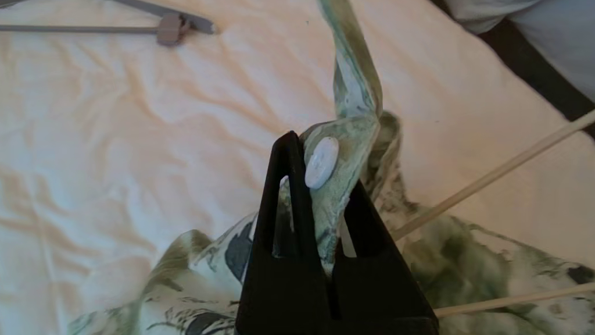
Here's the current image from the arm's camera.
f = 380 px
In this image, the depth of point (187, 97) is roughly 432 millimetres.
In this image, the depth of point (133, 124) is roughly 408 millimetres.
In this image, the depth of point (451, 71) is roughly 474 millimetres.
In this image, the depth of point (127, 285) is roughly 321 millimetres.
